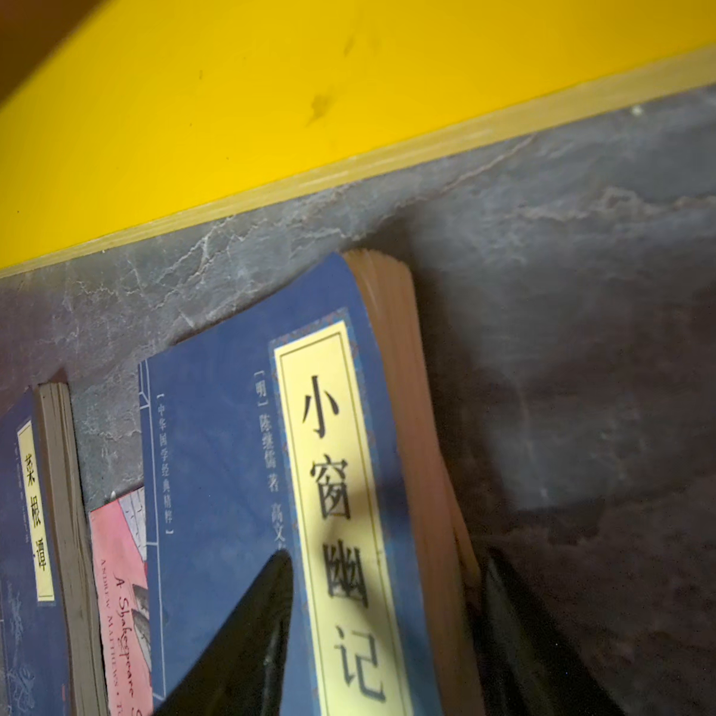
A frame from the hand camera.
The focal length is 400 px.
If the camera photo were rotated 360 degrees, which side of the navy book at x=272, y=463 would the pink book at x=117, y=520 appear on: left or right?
Left.
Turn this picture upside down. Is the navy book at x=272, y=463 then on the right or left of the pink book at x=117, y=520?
Left.
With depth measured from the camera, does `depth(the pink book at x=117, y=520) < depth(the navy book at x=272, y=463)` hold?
No.
